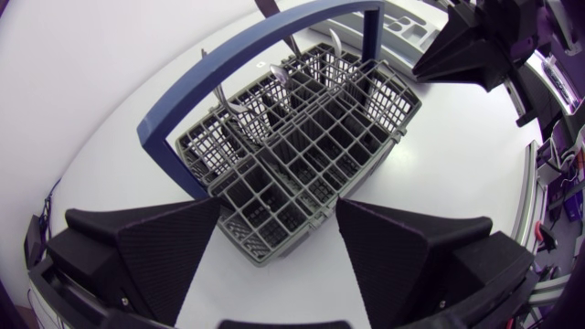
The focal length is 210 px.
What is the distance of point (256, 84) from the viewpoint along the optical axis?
22.0cm

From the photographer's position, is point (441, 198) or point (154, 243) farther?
point (441, 198)

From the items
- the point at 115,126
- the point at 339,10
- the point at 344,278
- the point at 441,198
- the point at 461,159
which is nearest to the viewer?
the point at 339,10

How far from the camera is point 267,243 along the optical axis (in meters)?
0.14

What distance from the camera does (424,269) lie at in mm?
36

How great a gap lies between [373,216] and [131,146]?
0.47 m

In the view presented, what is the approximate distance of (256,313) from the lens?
199 millimetres

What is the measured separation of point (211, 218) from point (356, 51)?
445mm

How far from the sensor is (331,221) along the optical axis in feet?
0.82

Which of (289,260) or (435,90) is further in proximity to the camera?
(435,90)

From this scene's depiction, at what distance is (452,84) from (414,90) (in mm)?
126

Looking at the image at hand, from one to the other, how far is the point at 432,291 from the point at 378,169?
0.855ft

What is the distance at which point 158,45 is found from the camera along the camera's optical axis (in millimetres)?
448

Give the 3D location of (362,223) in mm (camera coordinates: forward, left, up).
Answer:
(74, -31, -29)

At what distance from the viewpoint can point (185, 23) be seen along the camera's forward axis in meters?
0.46

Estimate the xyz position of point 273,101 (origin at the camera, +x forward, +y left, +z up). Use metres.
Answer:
(0.201, 0.010, 0.047)

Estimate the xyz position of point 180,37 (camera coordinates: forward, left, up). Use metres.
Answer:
(0.481, 0.299, 0.324)

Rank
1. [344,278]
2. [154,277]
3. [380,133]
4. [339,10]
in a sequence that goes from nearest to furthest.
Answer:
[154,277] → [339,10] → [380,133] → [344,278]

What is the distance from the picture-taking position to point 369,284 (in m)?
0.06

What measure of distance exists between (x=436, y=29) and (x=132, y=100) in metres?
0.86

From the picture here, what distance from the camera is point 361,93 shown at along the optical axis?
0.652 feet

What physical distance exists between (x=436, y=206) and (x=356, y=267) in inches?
9.65

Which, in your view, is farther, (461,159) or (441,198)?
(461,159)
